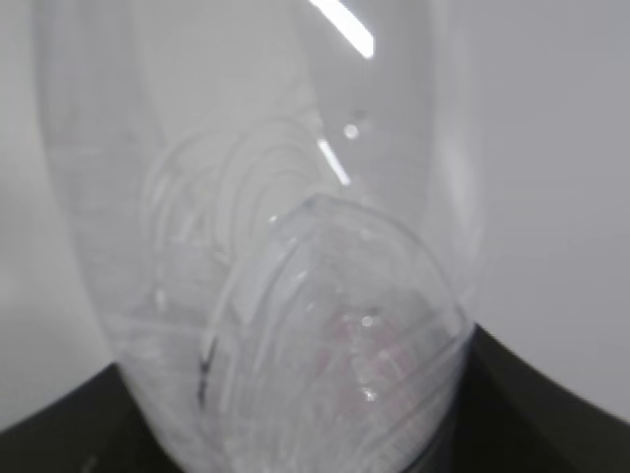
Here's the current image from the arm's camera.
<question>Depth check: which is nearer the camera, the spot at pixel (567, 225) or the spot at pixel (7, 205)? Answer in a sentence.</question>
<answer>The spot at pixel (7, 205) is in front.</answer>
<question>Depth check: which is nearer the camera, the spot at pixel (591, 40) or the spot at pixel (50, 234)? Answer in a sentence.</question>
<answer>The spot at pixel (50, 234) is in front.</answer>
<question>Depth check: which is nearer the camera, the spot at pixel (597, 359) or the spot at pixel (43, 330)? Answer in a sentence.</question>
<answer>The spot at pixel (43, 330) is in front.</answer>
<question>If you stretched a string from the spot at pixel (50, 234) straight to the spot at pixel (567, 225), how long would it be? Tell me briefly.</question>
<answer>Around 295 mm, point to point.</answer>
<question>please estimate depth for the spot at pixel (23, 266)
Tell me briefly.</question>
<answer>Depth: 225 mm.</answer>
